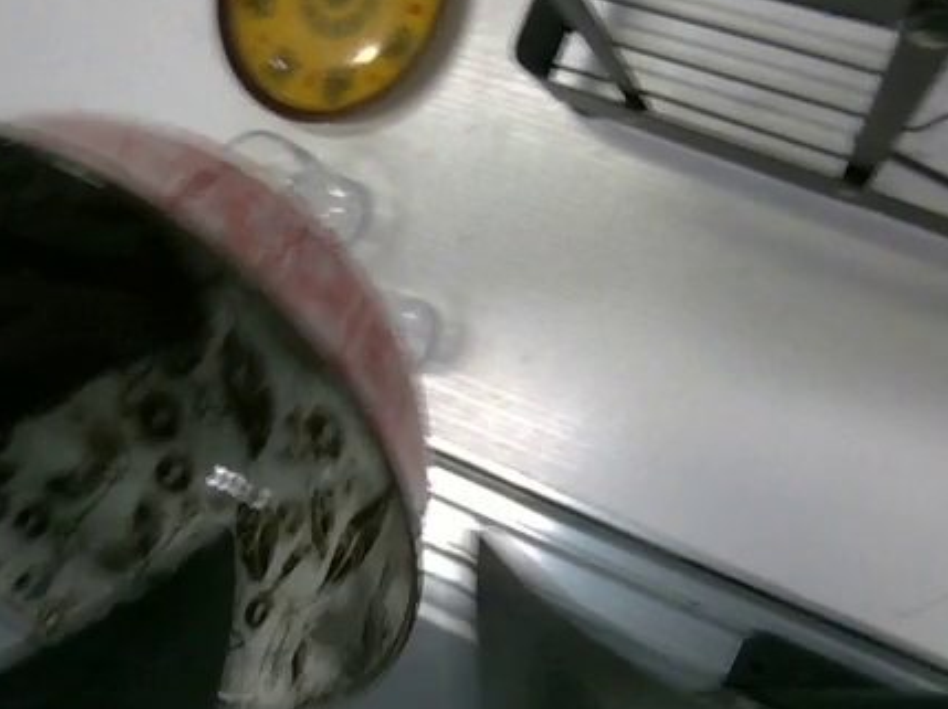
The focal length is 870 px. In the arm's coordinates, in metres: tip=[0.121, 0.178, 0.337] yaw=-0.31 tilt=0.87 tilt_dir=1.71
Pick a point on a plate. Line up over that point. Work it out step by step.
Plate: at (332, 1)
Going straight down, the gripper lands at: (373, 537)
Gap right in the image ≈ -0.197 m
Gap up in the image ≈ 0.230 m
Image right, in the arm's axes = (cos(yaw), sin(yaw)) = (cos(-0.31), sin(-0.31)) = (0.952, -0.305)
Image up, in the arm's axes = (-sin(yaw), cos(yaw)) = (0.305, 0.952)
Move = gap right * image right + gap up * image up = -0.197 * (0.952, -0.305) + 0.230 * (0.305, 0.952) = (-0.117, 0.279) m
New position = tip + move = (0.121, 0.178) + (-0.117, 0.279) = (0.004, 0.457) m
Distance to move = sqrt((-0.117)^2 + 0.279^2) = 0.303 m
Already lined up (within 0.02 m)? 0.303 >= 0.02, so no
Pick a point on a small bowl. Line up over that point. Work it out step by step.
Small bowl: at (272, 431)
Going straight down, the gripper lands at: (373, 537)
Gap right in the image ≈ -0.031 m
Gap up in the image ≈ 0.016 m
Image right, in the arm's axes = (cos(yaw), sin(yaw)) = (cos(-0.31), sin(-0.31)) = (0.952, -0.305)
Image up, in the arm's axes = (-sin(yaw), cos(yaw)) = (0.305, 0.952)
Move = gap right * image right + gap up * image up = -0.031 * (0.952, -0.305) + 0.016 * (0.305, 0.952) = (-0.025, 0.025) m
New position = tip + move = (0.121, 0.178) + (-0.025, 0.025) = (0.096, 0.203) m
Distance to move = sqrt((-0.025)^2 + 0.025^2) = 0.035 m
Already lined up (within 0.02 m)? 0.035 >= 0.02, so no
